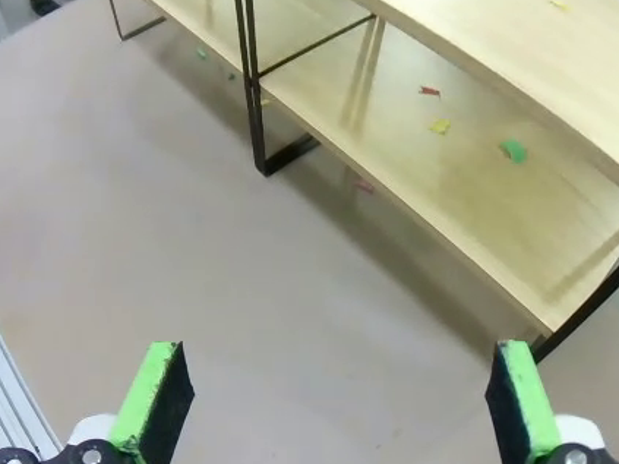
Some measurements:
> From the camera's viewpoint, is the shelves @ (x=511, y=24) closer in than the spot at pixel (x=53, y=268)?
Yep
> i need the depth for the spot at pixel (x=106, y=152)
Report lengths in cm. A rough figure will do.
About 72cm
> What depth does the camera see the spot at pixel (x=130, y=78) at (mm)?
About 799mm
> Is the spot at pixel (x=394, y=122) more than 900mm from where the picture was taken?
Nope
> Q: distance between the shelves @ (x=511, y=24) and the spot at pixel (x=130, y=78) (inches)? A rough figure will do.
About 25in
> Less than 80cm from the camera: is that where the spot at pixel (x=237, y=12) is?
Yep
